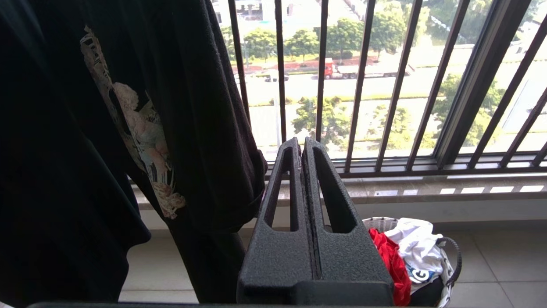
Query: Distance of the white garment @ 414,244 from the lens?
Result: Roughly 87.5 cm.
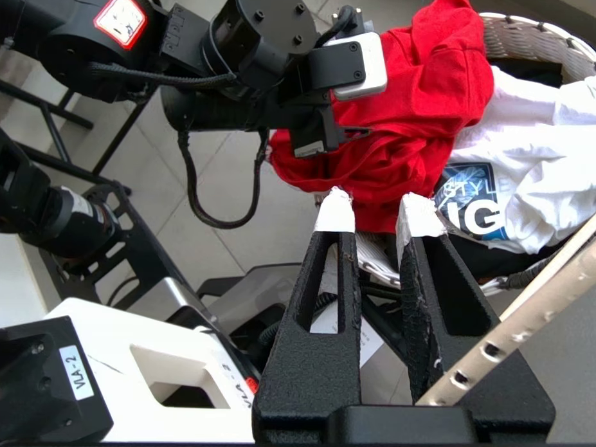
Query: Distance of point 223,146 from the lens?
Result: Roughly 120.1 cm.
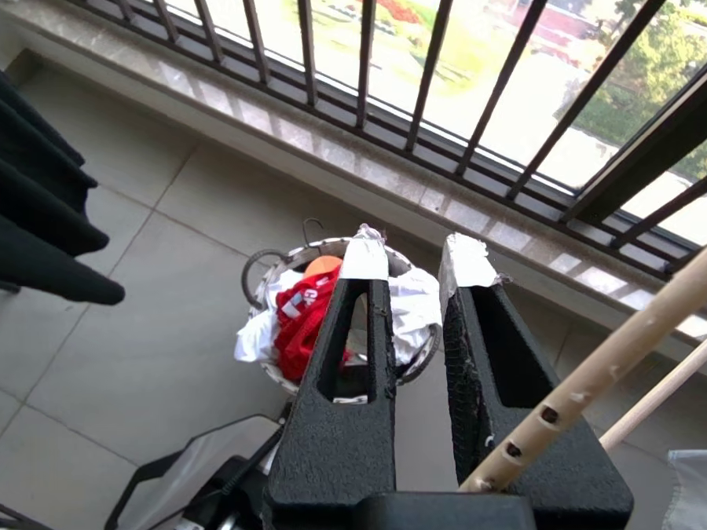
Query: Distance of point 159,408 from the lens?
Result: Roughly 133.7 cm.
